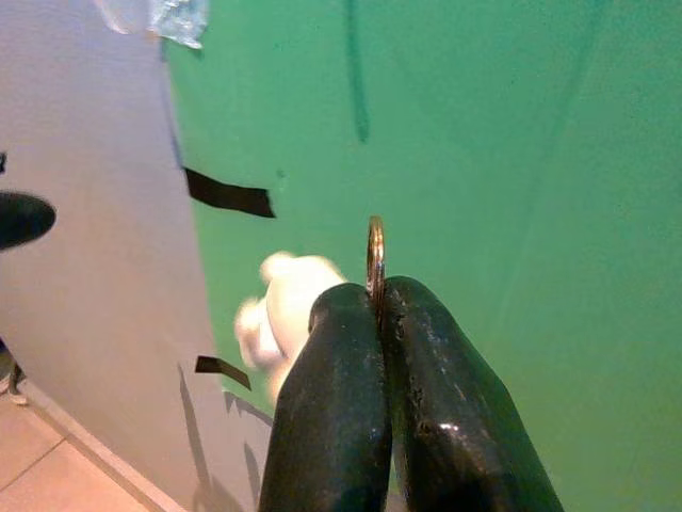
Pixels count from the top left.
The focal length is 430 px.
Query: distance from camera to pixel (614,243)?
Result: 137 millimetres
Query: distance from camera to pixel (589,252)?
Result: 142 millimetres
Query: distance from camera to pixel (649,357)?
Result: 147 millimetres
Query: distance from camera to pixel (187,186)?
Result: 254 millimetres
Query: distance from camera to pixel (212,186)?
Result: 234 millimetres
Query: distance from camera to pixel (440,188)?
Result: 160 millimetres
